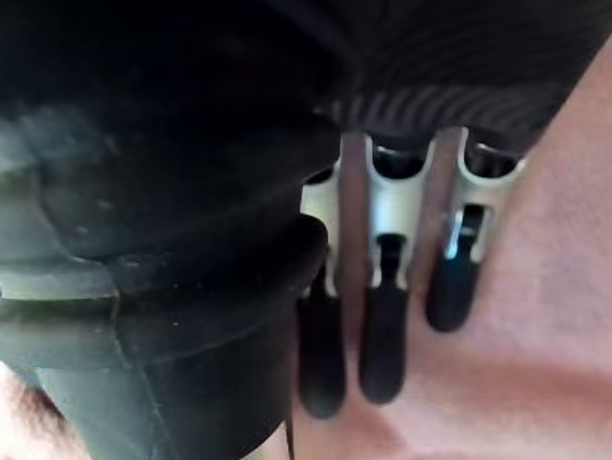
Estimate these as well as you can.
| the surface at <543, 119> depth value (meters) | 0.09 |
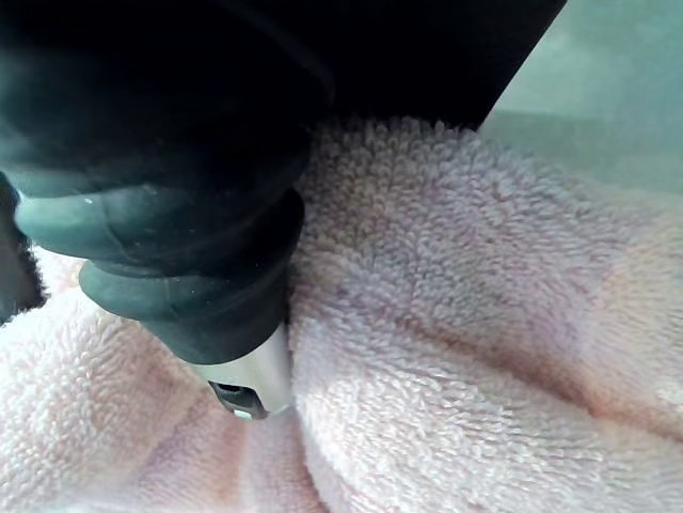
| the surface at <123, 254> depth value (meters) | 0.05 |
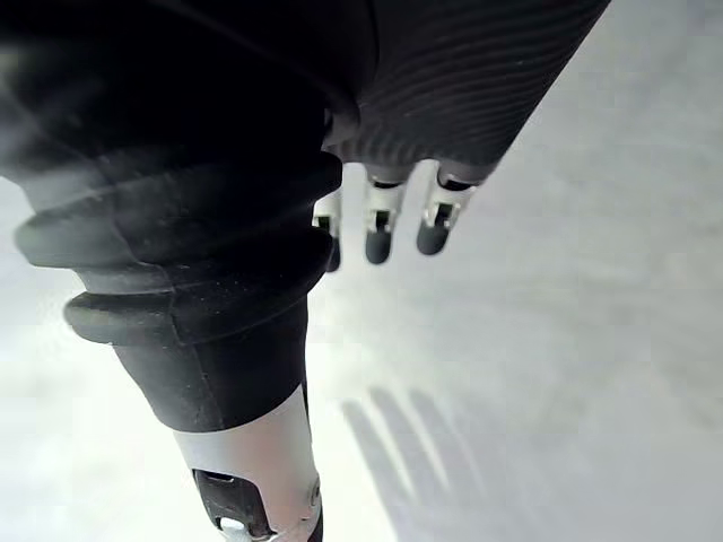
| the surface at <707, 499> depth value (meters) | 0.22 |
